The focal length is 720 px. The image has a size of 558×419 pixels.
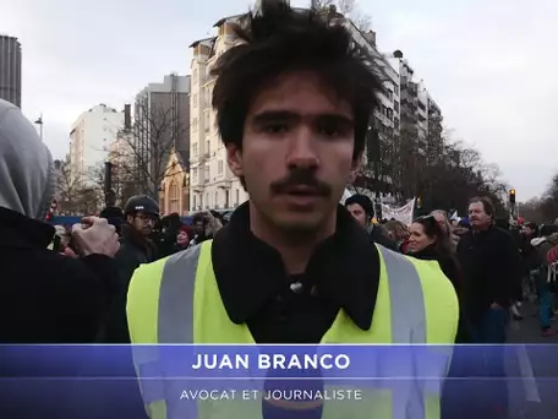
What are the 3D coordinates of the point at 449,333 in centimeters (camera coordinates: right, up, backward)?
(38, -27, -159)

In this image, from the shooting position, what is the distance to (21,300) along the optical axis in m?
1.66

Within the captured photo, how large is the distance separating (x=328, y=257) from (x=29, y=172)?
783 millimetres

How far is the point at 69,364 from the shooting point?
156cm

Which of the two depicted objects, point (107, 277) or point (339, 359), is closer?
point (339, 359)

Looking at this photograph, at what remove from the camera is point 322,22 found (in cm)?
164

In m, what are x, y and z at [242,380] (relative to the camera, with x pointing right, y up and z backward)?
(-0.08, -0.36, -1.50)

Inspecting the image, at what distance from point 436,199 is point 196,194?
38.4m

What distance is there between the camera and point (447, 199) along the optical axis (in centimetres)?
4589

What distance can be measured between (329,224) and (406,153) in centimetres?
3919

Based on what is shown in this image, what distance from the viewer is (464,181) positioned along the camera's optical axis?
163ft

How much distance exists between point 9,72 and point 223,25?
229 cm

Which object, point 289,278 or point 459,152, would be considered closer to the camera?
point 289,278

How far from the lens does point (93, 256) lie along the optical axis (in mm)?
2273

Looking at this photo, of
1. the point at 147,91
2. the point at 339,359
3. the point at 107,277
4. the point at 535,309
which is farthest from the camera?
the point at 147,91

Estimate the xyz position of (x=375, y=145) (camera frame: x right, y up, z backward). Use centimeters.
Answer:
(28, 18, -208)

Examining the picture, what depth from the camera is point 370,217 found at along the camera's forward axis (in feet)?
24.5

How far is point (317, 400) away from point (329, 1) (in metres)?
0.99

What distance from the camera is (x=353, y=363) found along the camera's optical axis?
1523 millimetres

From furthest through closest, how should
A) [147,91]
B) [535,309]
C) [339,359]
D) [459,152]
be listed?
[147,91]
[459,152]
[535,309]
[339,359]

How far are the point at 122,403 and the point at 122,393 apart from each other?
0.07 ft

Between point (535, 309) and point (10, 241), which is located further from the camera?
point (535, 309)

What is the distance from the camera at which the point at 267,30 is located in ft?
5.38
